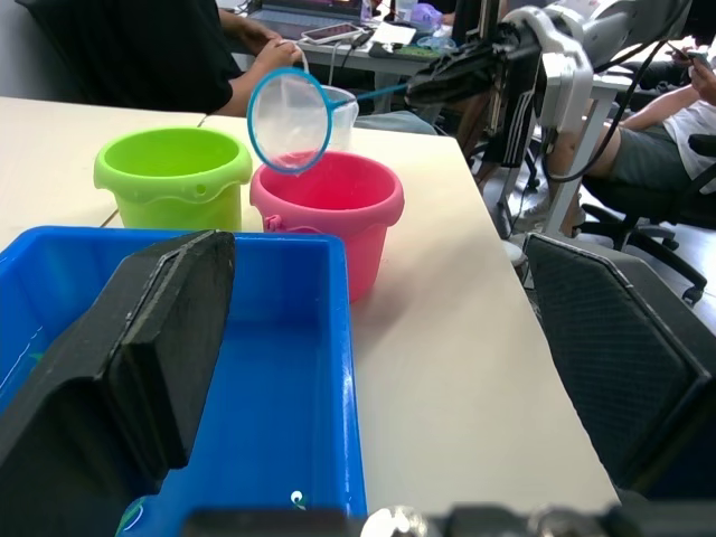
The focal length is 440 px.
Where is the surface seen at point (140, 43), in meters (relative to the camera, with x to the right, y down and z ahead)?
(-0.402, -0.423, 0.813)

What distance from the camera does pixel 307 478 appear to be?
0.672 ft

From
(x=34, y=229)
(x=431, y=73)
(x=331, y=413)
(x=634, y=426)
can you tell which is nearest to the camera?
(x=634, y=426)

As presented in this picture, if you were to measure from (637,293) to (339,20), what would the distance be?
157.7 cm

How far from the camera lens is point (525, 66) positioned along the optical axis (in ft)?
0.965

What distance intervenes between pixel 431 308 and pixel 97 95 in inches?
32.72

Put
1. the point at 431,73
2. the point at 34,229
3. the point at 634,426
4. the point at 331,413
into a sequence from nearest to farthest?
the point at 634,426 < the point at 331,413 < the point at 34,229 < the point at 431,73

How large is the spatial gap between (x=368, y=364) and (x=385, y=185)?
0.428 ft

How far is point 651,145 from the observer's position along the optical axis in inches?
49.22

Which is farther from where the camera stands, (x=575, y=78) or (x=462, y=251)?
(x=462, y=251)

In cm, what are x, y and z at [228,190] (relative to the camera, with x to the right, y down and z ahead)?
(-9.1, -5.6, 31.7)

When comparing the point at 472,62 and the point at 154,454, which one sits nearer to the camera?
the point at 154,454

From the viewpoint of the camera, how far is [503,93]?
308mm

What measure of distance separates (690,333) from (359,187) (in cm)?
29.5

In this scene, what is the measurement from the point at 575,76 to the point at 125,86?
2.765ft

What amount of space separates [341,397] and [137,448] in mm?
122

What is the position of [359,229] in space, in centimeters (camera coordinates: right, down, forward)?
(0.3, -2.4, 28.1)

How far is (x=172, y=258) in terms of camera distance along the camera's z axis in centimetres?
7.1

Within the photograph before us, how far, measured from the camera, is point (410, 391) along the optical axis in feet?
0.867

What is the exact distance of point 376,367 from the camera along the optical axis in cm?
27.9

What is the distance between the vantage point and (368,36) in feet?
4.053

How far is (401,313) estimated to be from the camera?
0.327 meters

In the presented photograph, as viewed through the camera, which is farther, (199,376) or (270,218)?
(270,218)
